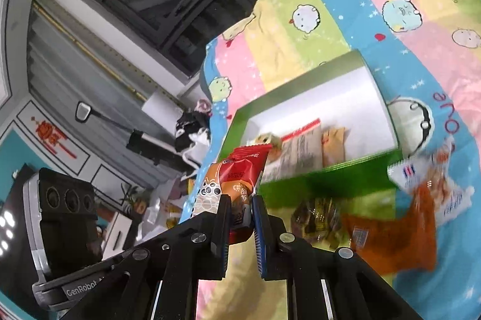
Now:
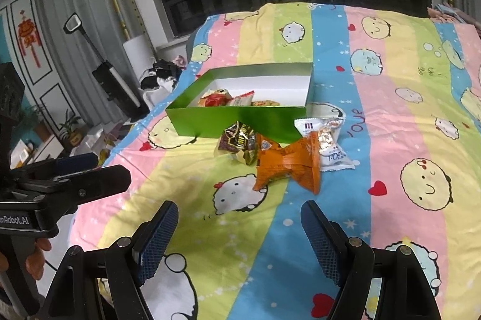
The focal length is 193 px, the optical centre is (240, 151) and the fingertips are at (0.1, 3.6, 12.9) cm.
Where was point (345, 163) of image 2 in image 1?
[463, 204]
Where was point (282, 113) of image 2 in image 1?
[368, 167]
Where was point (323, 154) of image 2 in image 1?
[439, 213]
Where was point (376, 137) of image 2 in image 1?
[479, 132]
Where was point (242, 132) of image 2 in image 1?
[317, 213]
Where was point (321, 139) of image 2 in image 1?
[434, 194]
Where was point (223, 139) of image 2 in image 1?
[295, 231]
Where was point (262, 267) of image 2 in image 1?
out of view
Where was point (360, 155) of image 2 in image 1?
[472, 177]
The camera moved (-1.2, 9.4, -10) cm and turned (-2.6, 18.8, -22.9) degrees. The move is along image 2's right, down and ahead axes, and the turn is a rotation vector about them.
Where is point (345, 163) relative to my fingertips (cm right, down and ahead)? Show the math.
In image 1: (463, 204)
Lens distortion: too large to triangulate
Estimated depth ≈ 23.8 cm
Right of the camera ≈ 14.6 cm
Down from the camera ≈ 1.7 cm
From the fingertips = (right, down, depth) - fingertips = (14.6, 1.7, 23.8) - (0.1, 3.6, 12.9) = (14.5, -1.9, 10.9) cm
Would the fingertips close on that exact spot? no
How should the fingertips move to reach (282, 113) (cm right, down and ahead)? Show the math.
In image 1: (368, 167)
Lens distortion: too large to triangulate
Estimated depth ≈ 27.1 cm
Right of the camera ≈ 6.1 cm
Down from the camera ≈ -5.6 cm
From the fingertips = (right, down, depth) - fingertips = (6.1, -5.6, 27.1) - (0.1, 3.6, 12.9) = (6.0, -9.2, 14.2) cm
Would the fingertips close on that exact spot? no
